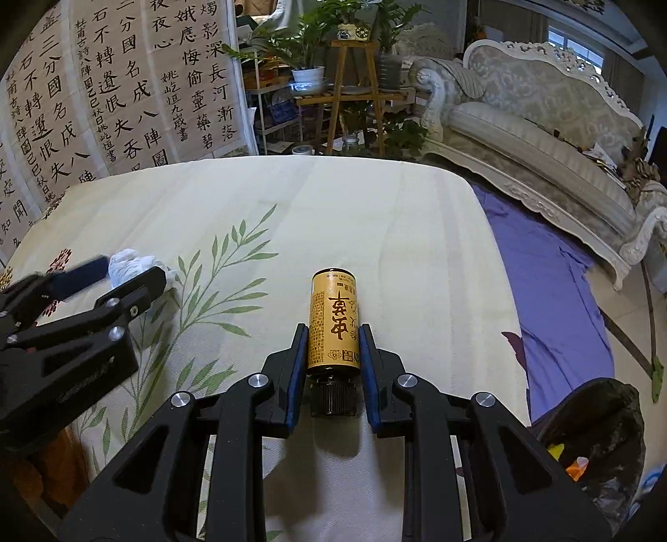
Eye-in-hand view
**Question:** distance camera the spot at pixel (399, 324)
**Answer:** 13.3 cm

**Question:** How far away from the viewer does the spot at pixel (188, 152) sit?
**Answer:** 83.7 cm

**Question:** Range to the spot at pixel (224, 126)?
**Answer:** 88.1 cm

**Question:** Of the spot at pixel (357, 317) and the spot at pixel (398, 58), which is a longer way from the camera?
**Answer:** the spot at pixel (398, 58)

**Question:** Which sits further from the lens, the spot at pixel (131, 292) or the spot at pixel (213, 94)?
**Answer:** the spot at pixel (213, 94)

